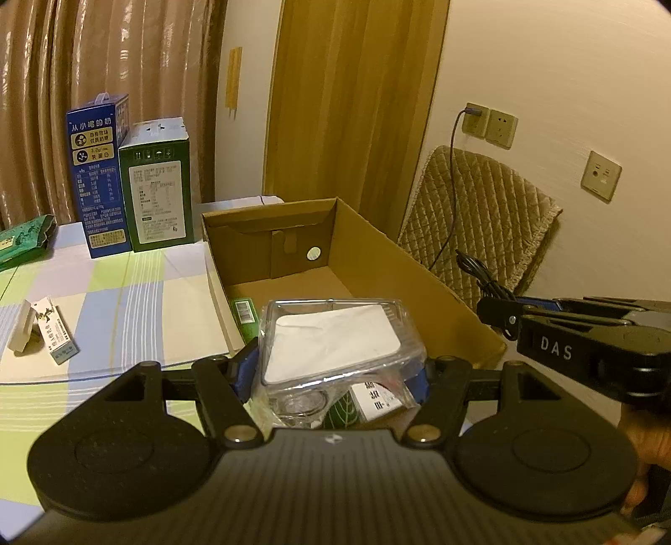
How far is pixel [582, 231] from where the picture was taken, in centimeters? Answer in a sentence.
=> The depth of pixel [582, 231] is 51.8 centimeters.
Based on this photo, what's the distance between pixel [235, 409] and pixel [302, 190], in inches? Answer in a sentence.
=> The distance from pixel [235, 409] to pixel [302, 190] is 29.7 inches.
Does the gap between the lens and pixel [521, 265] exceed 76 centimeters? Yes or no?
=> No.
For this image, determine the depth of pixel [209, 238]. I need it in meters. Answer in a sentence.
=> Pixel [209, 238] has a depth from the camera of 0.396 meters.
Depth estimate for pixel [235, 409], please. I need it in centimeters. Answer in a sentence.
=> Measured from the camera, pixel [235, 409] is 6.8 centimeters away.
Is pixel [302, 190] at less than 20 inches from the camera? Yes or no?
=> No.
